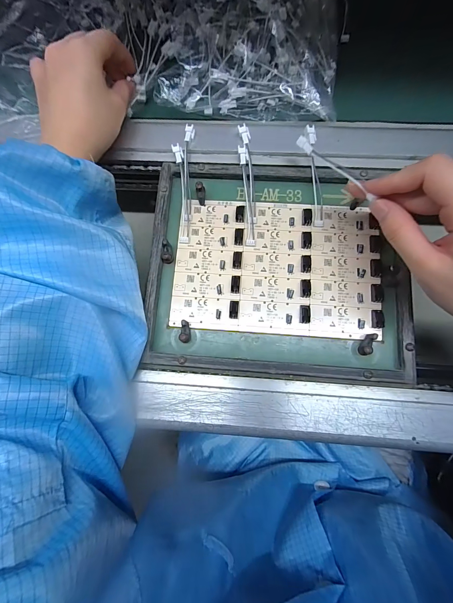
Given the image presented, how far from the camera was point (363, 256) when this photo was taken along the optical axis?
26.5 centimetres

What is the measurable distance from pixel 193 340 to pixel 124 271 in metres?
0.086

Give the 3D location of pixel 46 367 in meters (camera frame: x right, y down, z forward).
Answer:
(-0.138, 0.050, 0.212)

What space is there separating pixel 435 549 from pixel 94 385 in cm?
32.2

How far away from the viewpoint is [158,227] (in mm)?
271

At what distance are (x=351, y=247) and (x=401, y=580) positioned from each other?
280 millimetres

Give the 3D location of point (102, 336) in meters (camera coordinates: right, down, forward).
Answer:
(-0.099, 0.028, 0.221)

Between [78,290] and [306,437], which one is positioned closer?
[78,290]

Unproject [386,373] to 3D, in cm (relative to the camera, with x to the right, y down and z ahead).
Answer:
(13.7, 6.2, 23.8)

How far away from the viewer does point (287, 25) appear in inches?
10.43

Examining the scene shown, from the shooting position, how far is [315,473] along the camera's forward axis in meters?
0.382

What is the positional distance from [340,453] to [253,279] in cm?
32.1

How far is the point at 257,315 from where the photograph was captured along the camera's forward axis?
0.853 ft

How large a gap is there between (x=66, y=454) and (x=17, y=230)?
0.175 metres

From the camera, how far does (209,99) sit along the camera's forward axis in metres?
0.294

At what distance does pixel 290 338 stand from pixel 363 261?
0.103 metres

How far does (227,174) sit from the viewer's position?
0.278 meters

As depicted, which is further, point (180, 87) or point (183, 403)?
point (180, 87)

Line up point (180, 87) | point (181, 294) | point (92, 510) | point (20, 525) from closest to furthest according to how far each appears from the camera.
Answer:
point (20, 525)
point (92, 510)
point (181, 294)
point (180, 87)

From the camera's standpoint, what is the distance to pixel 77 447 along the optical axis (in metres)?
0.227

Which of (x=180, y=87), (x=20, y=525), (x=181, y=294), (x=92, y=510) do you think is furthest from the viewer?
(x=180, y=87)

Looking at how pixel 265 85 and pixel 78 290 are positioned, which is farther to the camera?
pixel 265 85

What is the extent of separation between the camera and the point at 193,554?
222 millimetres
